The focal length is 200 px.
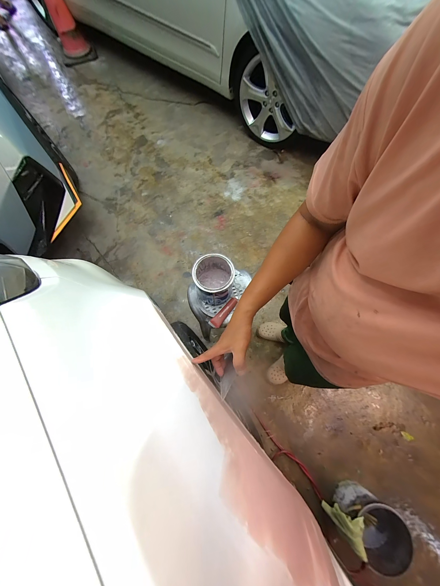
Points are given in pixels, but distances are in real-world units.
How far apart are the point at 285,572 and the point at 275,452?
3.161 feet

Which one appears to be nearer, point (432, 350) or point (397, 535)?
point (432, 350)

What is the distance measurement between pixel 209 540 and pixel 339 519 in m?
1.096

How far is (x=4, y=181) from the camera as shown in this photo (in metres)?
1.253

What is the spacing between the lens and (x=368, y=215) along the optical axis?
24.3 cm

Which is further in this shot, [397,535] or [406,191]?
[397,535]

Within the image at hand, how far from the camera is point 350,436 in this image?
1164mm

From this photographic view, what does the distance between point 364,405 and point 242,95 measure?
2386mm

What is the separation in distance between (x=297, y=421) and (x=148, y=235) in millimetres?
1642

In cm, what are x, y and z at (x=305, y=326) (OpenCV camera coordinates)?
(23.5, 9.1, 56.2)

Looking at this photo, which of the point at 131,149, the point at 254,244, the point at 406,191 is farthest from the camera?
the point at 131,149

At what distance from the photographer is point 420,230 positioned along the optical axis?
7.74 inches

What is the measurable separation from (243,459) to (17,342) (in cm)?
45.1

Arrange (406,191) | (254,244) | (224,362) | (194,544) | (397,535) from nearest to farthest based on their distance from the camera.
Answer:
(406,191) < (194,544) < (224,362) < (397,535) < (254,244)

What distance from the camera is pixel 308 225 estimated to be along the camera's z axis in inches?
15.31

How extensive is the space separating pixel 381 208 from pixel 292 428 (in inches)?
52.03

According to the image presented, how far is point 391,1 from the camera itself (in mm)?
1065

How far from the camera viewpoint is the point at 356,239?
10.70 inches

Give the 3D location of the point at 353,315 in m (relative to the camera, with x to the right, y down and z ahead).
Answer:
(0.200, 0.034, 0.305)

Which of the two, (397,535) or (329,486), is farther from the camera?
(329,486)

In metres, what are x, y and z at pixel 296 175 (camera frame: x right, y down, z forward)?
(0.662, -1.020, 1.776)

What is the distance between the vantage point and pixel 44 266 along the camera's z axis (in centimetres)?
56.8

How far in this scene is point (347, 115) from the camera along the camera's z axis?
146.5 centimetres
